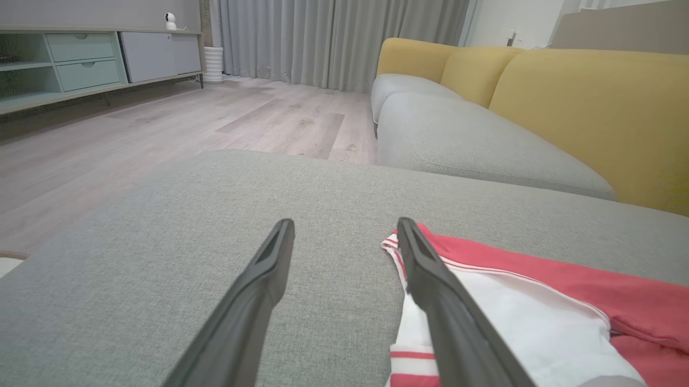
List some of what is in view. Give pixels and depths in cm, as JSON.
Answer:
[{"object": "white sleeve", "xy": [517, 322], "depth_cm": 18.5}, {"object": "yellow backrest", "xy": [591, 107], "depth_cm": 80.3}]

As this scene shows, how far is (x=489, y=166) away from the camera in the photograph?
0.627 m

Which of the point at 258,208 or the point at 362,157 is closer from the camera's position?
the point at 258,208

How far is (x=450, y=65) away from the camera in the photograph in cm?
229.9

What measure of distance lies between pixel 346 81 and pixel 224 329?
12.486 ft

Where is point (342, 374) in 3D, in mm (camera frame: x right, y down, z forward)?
(-1, 109, 167)

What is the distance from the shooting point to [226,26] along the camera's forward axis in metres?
3.288

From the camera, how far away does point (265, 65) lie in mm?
3485

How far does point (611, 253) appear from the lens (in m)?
0.291

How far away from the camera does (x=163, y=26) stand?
2294 mm

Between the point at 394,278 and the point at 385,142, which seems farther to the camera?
the point at 385,142

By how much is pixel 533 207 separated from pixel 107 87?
7.538 ft

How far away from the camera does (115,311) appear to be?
0.608 ft

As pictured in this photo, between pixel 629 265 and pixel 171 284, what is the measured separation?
0.460m

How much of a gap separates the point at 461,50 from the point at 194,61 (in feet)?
7.814

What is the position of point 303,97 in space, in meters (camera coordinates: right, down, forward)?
(-0.429, -1.142, 2.773)

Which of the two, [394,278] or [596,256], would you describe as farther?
[596,256]

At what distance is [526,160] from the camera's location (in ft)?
2.162
